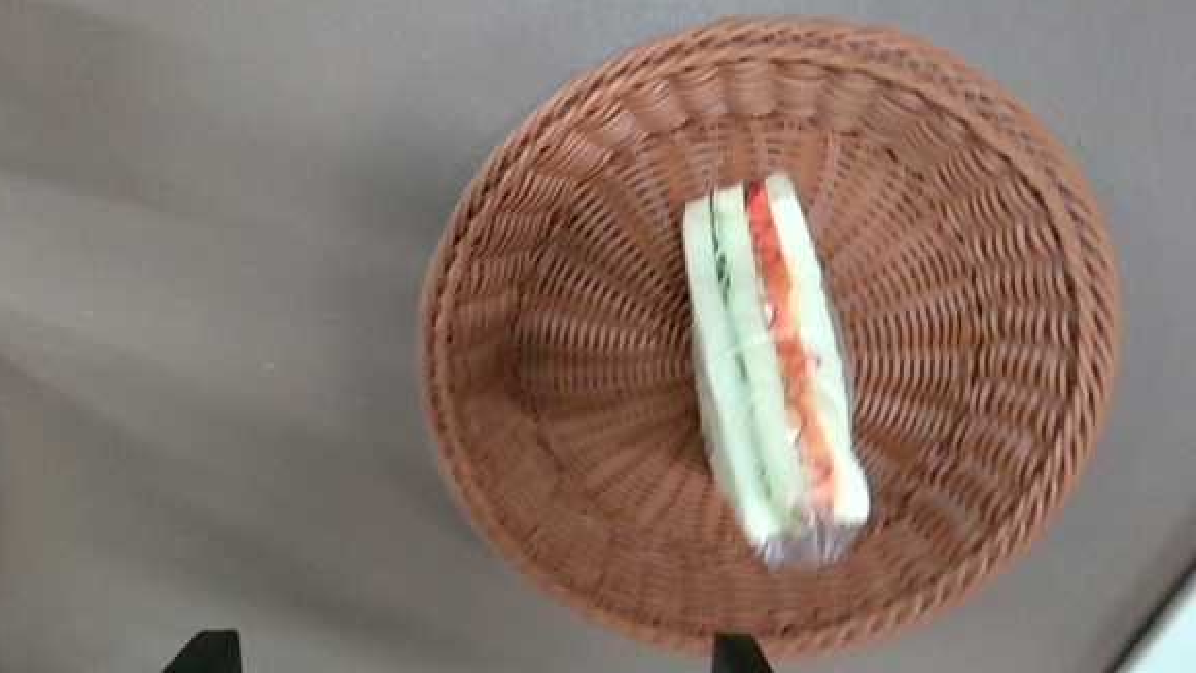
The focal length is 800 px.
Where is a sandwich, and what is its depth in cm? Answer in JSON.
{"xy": [775, 367], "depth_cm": 30.3}
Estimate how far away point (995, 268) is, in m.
0.35
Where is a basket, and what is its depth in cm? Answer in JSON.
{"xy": [558, 398], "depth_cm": 40.6}
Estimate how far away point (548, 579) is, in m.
0.40
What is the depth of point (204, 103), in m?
0.39
